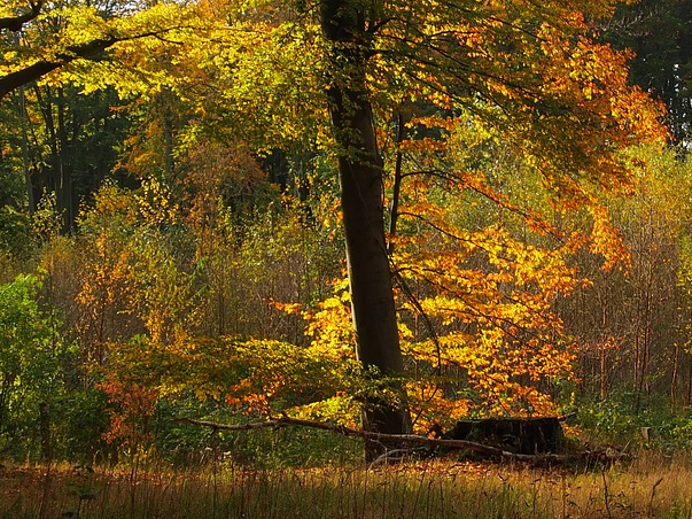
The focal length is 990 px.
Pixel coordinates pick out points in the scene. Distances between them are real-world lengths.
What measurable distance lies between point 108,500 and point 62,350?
11.9 meters

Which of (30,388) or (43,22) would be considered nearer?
(43,22)

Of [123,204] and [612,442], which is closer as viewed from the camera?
[612,442]

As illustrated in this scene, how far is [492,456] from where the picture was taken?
419 inches

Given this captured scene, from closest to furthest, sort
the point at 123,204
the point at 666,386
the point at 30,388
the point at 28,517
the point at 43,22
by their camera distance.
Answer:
the point at 28,517
the point at 43,22
the point at 30,388
the point at 666,386
the point at 123,204

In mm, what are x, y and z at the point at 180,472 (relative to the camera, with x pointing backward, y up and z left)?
(-7716, -1628, 1253)

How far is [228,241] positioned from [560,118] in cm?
1410

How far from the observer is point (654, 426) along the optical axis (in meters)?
16.5

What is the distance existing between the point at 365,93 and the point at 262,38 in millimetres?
1526

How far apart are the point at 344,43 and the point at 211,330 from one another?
1135cm

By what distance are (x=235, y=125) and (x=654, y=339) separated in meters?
13.1

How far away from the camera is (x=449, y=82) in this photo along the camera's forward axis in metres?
11.3

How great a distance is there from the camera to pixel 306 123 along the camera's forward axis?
11634 mm

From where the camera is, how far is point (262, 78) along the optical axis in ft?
37.7

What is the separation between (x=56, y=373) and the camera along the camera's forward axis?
18121mm

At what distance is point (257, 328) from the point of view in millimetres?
21551

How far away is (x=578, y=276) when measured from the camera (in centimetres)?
2097

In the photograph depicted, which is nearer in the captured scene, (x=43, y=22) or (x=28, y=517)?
(x=28, y=517)

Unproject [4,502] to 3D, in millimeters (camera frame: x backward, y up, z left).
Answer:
(-6805, -1612, 2257)

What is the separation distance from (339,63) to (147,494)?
6105 millimetres

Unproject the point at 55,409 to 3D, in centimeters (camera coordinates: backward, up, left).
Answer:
(-1604, -236, 454)

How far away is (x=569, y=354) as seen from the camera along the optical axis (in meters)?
15.8

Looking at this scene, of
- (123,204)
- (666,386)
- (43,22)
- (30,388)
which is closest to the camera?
(43,22)
